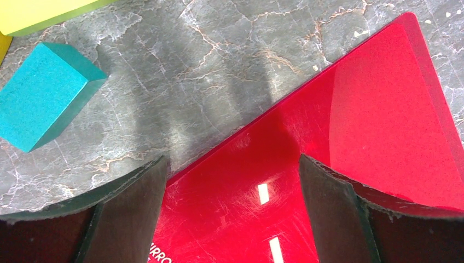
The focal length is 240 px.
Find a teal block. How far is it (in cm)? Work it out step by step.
Pixel: (53, 84)
Edges: (7, 140), (79, 53)
Span in the image = sqrt((79 - 7)^2 + (140 - 53)^2) = 113 px
Real span: about 5.4 cm
Distance from the camera = focal length * real span / span in the image = 240 * 5.4 / 113 = 11.5 cm
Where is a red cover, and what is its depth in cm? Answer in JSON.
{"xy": [364, 118], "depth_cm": 16.1}
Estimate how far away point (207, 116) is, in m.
0.147
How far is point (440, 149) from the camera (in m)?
0.176
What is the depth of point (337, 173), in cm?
11.5
